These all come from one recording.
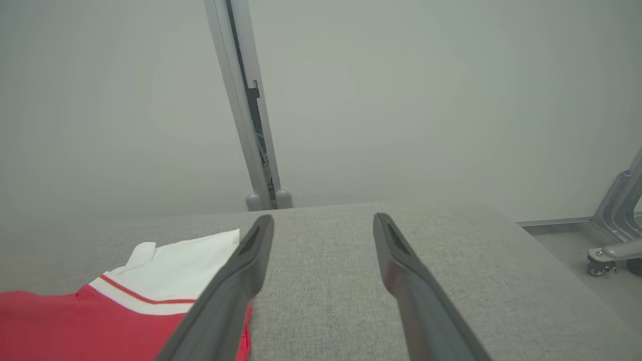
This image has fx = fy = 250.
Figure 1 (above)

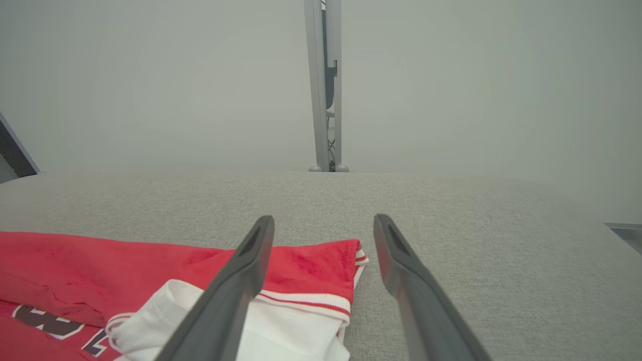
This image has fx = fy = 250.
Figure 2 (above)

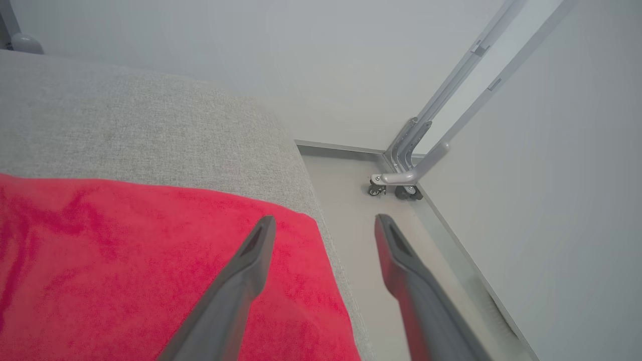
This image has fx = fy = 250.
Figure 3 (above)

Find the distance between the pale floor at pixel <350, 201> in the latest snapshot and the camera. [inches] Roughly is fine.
30 in.
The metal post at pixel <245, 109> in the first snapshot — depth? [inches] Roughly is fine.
21 in.
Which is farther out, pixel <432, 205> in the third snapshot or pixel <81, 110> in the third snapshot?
Pixel <432, 205> in the third snapshot.
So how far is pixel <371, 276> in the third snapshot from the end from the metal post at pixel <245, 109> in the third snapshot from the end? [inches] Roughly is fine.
18 in.
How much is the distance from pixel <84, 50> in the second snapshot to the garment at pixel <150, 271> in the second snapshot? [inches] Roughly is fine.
29 in.
